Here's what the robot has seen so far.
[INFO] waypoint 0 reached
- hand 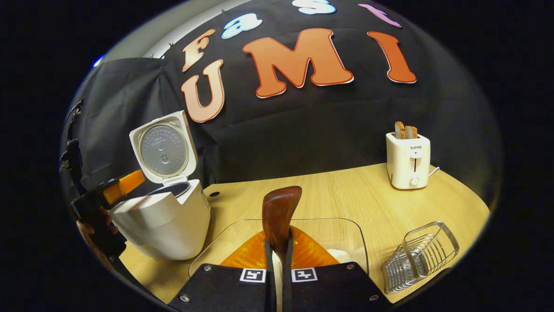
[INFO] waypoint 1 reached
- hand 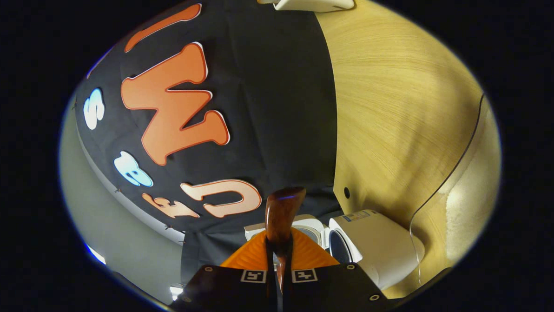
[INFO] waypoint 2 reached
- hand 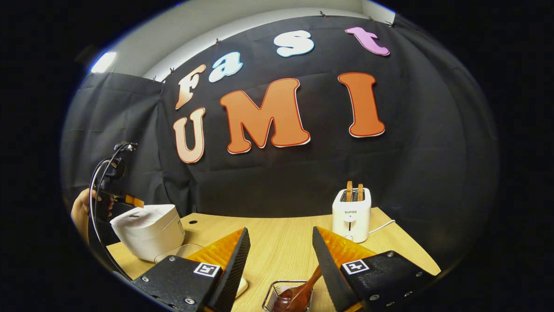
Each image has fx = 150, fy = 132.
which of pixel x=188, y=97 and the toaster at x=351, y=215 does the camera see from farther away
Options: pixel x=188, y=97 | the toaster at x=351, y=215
pixel x=188, y=97
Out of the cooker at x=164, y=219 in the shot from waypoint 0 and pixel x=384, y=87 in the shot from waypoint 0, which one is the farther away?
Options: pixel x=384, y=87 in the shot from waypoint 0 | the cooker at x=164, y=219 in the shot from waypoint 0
pixel x=384, y=87 in the shot from waypoint 0
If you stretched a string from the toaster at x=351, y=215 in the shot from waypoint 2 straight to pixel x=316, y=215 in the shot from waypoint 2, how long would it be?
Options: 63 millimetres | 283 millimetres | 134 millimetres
283 millimetres
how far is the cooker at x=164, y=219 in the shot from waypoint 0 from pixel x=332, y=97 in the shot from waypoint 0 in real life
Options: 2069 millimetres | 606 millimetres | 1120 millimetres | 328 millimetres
606 millimetres
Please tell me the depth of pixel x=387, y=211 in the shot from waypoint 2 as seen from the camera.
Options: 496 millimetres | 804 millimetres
496 millimetres
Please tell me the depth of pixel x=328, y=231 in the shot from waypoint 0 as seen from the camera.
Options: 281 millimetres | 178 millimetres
281 millimetres
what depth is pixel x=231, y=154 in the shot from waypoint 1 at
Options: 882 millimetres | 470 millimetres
470 millimetres
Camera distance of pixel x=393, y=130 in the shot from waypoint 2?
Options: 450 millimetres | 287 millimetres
450 millimetres
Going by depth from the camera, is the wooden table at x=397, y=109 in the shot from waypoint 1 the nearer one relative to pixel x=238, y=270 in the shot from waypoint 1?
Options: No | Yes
No
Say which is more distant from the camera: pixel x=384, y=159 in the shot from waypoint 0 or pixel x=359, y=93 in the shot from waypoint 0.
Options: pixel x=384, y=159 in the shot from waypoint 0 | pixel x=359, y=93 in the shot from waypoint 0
pixel x=384, y=159 in the shot from waypoint 0
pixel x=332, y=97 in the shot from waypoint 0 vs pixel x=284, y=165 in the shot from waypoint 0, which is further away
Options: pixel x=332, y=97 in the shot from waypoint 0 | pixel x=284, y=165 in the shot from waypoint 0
pixel x=284, y=165 in the shot from waypoint 0
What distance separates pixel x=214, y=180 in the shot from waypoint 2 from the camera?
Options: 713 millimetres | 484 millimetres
713 millimetres
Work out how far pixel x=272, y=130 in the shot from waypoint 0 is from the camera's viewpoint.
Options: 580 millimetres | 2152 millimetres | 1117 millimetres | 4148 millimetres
580 millimetres
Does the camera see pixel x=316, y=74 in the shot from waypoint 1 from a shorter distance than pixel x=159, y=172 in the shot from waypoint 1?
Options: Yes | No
Yes
